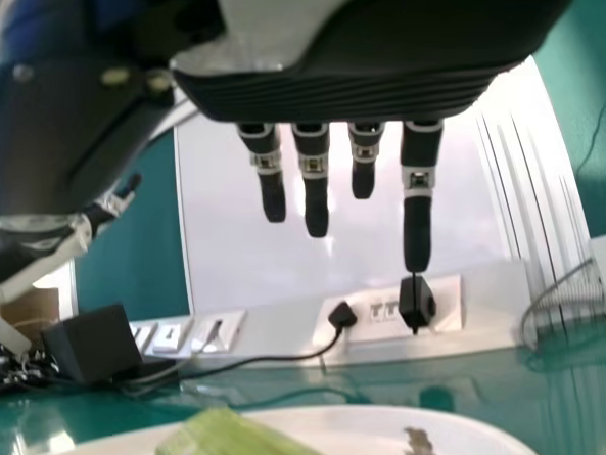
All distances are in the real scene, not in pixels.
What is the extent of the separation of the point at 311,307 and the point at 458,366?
0.28 m

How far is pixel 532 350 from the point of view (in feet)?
1.10

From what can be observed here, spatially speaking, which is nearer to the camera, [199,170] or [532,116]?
[532,116]

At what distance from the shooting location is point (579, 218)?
0.42 metres

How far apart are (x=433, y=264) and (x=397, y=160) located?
0.17 meters

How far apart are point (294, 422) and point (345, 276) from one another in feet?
1.24

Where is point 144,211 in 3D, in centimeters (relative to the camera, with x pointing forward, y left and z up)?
(92.9, 39.8, 4.0)

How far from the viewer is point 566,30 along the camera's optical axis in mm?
430

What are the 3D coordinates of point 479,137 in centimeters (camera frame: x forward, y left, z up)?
(50.8, -25.2, 13.0)

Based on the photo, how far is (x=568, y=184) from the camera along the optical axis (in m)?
0.43

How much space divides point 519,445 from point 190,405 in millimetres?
383

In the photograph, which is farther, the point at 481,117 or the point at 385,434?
the point at 481,117

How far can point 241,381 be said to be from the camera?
0.49 m

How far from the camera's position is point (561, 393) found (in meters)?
0.21

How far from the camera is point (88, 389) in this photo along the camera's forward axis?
55.6 cm

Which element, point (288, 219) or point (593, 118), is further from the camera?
point (288, 219)

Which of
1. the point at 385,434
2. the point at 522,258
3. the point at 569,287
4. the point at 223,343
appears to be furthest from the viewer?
the point at 223,343

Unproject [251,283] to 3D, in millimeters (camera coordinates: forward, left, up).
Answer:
(710, 96, -105)

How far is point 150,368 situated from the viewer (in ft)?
1.96

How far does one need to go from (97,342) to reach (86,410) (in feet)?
0.43

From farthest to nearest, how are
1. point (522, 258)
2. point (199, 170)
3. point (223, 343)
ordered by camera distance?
1. point (199, 170)
2. point (223, 343)
3. point (522, 258)

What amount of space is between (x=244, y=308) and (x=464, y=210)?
16.76 inches

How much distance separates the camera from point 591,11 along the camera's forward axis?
15.92 inches
